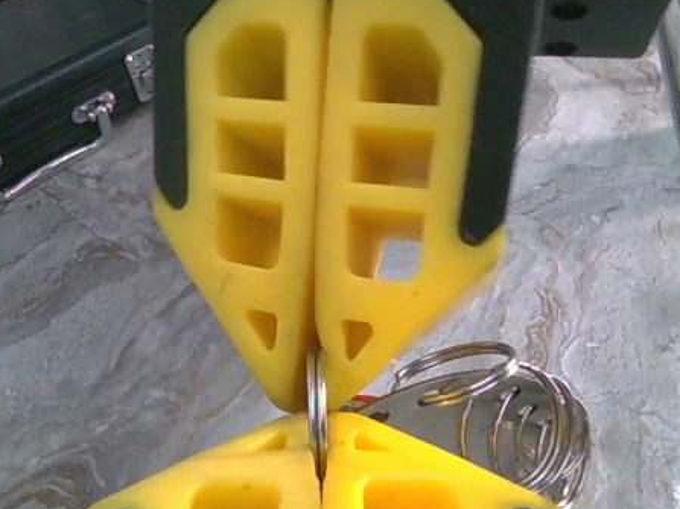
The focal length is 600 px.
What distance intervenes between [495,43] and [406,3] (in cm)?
1.2

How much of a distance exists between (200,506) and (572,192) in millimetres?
351

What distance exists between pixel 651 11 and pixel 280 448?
0.100 meters

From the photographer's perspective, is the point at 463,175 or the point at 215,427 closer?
the point at 463,175

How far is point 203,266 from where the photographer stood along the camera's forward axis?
8.9cm

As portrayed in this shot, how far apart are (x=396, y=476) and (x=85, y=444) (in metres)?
0.260

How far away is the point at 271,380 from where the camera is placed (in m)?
0.090

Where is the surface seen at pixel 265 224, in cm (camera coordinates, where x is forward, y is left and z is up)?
(9.7, 1.2, 0.5)

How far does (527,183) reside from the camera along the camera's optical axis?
38.6cm

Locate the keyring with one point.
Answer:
[315, 392]

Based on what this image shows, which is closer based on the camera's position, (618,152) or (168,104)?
(168,104)

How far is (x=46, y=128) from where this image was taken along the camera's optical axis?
0.421 meters

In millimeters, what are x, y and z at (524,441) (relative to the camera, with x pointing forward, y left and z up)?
(270, -81, -82)

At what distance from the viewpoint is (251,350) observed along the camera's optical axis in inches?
3.55

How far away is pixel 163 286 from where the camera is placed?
0.354 metres

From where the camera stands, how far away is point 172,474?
0.237ft

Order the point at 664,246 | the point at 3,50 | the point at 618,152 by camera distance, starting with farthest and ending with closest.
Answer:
the point at 3,50, the point at 618,152, the point at 664,246

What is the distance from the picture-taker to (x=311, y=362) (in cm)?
8.8
